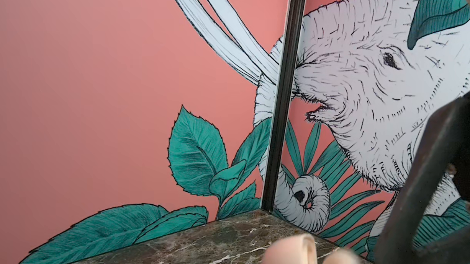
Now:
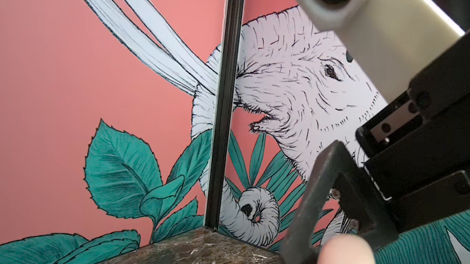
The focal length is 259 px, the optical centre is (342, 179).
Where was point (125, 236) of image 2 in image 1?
[196, 211]
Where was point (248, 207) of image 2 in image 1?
[301, 193]
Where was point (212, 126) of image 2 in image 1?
[271, 114]
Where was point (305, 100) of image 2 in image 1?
[361, 89]
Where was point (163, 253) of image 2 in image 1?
[227, 230]
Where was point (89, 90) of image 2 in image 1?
[173, 79]
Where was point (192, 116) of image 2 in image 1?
[255, 105]
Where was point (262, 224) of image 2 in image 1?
[314, 210]
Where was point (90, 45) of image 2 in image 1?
[176, 38]
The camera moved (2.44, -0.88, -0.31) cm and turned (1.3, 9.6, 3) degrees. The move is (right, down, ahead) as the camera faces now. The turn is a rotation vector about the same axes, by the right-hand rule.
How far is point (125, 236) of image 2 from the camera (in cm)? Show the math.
Match in image 1: (196, 211)
Lens distortion: small
With the camera's turn undone = (196, 211) rotated by (-1.3, -9.6, -3) degrees = (134, 231)
Parallax in x = 134 - 125 = 9 px, too small to triangulate
Depth ≈ 60.0 cm
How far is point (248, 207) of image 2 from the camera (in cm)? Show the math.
Match in image 1: (301, 193)
Lens distortion: small
With the camera's turn undone = (301, 193) rotated by (-1.3, -9.6, -3) degrees = (256, 203)
Parallax in x = 256 - 248 = 8 px, too small to triangulate
Depth ≈ 80.7 cm
